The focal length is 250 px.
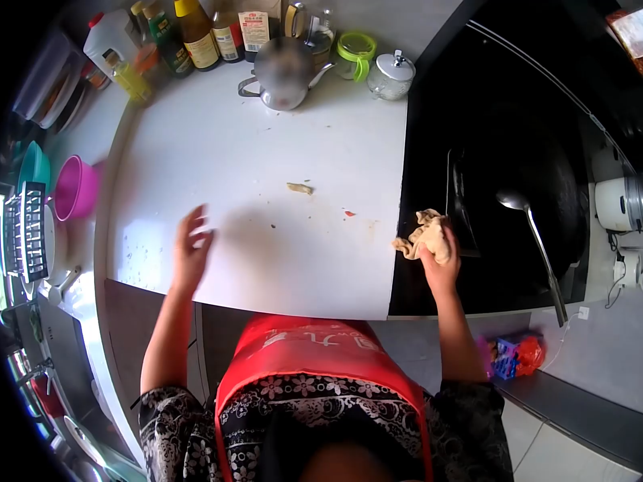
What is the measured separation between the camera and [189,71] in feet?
1.425

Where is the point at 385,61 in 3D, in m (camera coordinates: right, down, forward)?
(0.111, -0.362, 0.388)

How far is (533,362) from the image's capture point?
3.611 feet

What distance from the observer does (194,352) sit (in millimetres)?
1048

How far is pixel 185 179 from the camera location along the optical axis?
45.1 centimetres

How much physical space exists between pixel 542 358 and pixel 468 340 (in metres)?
1.715

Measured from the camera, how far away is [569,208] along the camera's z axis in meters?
0.375

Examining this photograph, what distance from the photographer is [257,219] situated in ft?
1.514

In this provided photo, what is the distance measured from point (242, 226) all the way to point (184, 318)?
0.205 m

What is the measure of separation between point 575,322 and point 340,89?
1980 mm

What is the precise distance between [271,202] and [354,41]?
373 mm

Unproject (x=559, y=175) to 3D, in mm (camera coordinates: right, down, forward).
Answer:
(571, -168, 376)

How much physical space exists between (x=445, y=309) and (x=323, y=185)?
0.329 metres

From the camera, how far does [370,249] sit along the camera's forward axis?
476mm

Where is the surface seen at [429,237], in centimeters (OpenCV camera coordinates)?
(19.9, -0.7, 42.7)

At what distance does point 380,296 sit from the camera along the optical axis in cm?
47.3

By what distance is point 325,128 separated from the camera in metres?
0.470
